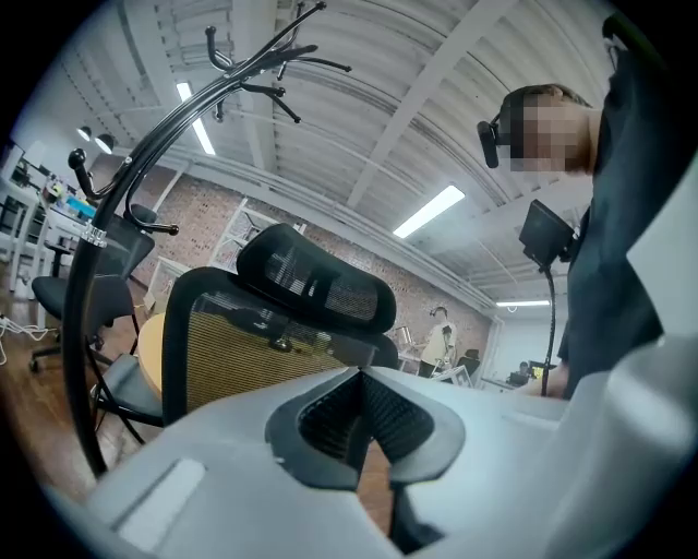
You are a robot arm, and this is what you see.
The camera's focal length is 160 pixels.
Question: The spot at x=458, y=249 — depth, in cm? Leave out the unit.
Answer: 261.2

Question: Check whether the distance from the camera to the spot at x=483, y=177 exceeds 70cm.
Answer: Yes

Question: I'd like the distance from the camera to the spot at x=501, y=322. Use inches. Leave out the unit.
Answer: 129.3

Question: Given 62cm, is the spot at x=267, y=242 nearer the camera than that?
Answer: Yes

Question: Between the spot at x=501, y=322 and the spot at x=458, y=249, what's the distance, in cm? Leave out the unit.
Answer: 253.2

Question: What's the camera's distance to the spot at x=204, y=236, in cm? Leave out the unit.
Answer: 224.0

